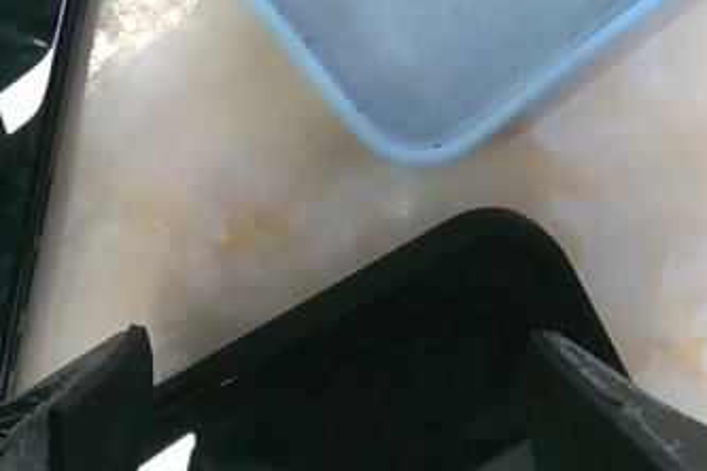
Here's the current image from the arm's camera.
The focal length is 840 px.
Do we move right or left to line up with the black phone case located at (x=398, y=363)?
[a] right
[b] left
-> [a] right
